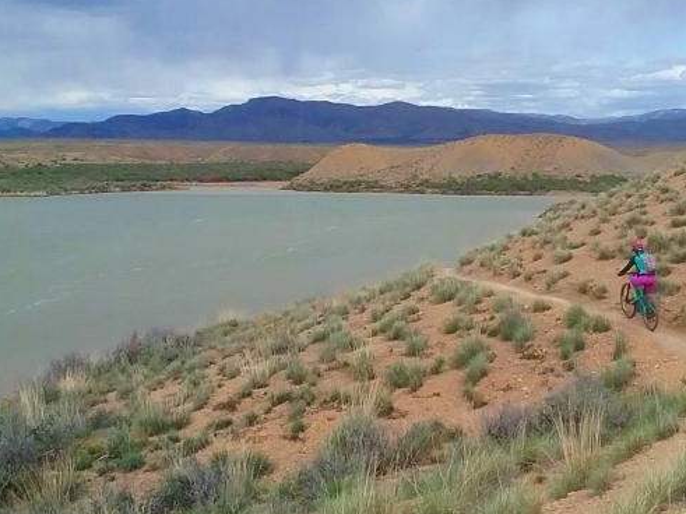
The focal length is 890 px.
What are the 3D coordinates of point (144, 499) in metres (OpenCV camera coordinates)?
(-1.88, 2.30, 8.29)

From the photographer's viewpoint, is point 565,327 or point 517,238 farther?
point 517,238

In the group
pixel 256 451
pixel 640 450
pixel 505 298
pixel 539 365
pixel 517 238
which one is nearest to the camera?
pixel 640 450

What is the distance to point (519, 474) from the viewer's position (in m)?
7.03

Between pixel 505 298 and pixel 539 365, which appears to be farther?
pixel 505 298

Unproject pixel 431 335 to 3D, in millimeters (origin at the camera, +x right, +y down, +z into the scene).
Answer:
(1353, 1223, 13821)

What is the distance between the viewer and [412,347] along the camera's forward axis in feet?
42.5

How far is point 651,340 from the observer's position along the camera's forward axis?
11.4 m

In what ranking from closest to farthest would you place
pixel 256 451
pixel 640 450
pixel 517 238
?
1. pixel 640 450
2. pixel 256 451
3. pixel 517 238

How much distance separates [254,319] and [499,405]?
1004cm

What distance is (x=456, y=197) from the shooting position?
68.1 metres

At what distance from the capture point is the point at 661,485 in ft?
17.1

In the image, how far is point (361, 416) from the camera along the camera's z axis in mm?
9744

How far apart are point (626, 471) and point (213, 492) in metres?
3.59

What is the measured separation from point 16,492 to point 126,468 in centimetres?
124

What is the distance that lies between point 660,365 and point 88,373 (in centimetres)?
945

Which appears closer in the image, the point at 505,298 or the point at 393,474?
the point at 393,474

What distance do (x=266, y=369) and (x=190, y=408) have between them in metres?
1.46

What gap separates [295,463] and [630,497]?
476 centimetres

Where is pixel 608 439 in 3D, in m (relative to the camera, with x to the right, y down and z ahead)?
(2.26, 1.56, 7.72)

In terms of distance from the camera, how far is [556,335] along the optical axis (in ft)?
39.7

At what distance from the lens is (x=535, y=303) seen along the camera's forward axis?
46.0 ft

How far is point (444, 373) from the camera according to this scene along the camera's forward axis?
38.5 ft
